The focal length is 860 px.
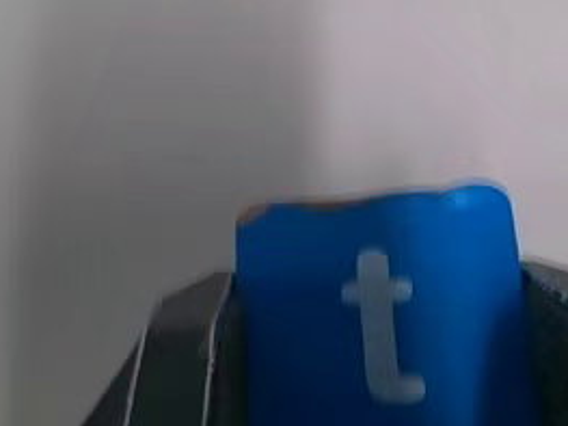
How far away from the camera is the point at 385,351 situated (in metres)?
0.09

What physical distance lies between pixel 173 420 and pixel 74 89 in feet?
0.27

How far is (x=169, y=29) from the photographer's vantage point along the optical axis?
0.14m

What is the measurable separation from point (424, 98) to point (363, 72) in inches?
0.41

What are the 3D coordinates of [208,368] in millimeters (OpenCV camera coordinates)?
(-7, 14, 74)

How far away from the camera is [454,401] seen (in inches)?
3.49

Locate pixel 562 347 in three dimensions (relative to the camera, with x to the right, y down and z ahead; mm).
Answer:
(26, 13, 81)

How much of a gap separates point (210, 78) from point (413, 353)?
65 millimetres

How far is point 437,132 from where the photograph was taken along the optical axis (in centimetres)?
12.8

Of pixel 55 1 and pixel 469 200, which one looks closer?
pixel 469 200

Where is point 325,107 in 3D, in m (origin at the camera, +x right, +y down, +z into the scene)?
(0.006, -0.016, 0.133)

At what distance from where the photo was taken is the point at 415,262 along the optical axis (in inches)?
3.60

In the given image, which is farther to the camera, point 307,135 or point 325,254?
point 307,135

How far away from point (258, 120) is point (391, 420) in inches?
2.32

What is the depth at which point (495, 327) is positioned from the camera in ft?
0.30

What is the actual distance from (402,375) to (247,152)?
0.05 m

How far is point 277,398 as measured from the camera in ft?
0.30

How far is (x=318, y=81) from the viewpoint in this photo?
0.442 ft

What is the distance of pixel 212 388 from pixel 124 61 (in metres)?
0.08

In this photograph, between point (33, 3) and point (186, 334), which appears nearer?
point (186, 334)

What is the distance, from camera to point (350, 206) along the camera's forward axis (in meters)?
0.10
